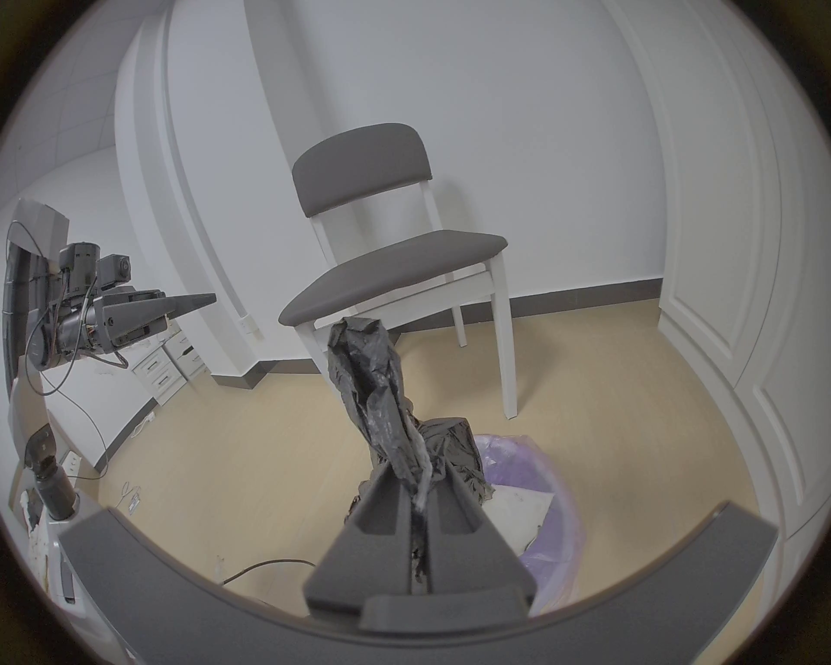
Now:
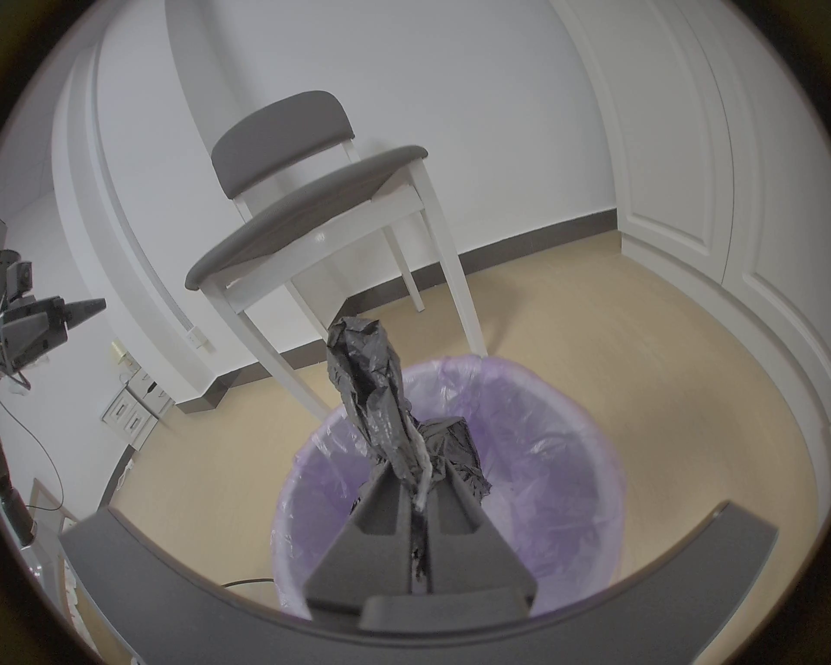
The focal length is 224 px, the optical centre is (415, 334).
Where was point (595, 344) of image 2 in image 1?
[609, 418]
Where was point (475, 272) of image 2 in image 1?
[519, 317]
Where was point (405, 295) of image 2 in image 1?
[449, 325]
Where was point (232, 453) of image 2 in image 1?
[268, 438]
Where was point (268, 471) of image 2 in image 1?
[304, 464]
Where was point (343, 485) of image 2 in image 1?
hidden
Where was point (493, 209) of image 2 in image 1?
[547, 263]
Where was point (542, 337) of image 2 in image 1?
[566, 400]
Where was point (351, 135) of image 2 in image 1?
[429, 177]
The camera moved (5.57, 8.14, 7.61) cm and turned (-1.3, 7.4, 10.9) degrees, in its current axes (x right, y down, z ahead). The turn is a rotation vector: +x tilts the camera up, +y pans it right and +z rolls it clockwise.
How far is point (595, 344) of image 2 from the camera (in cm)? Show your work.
Same point in image 1: (609, 418)
Lens distortion: too large to triangulate
Depth by eye: about 39.0 cm
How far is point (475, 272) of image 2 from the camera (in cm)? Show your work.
Same point in image 1: (519, 317)
Lens distortion: small
Corrected for the turn = (519, 317) rotated by (1.3, -7.4, -10.9) degrees = (481, 297)
Shift in y = 297 - 272 = 25 px
Pixels from centre = 297 - 334 = -37 px
Depth = (focal length * move down - pixels from centre * move ahead) / shift = (224 * 8.14 - (-37) * 7.61) / 25 = (1823.36 - (-281.57)) / 25 = 2104.93 / 25 = 84.2 cm
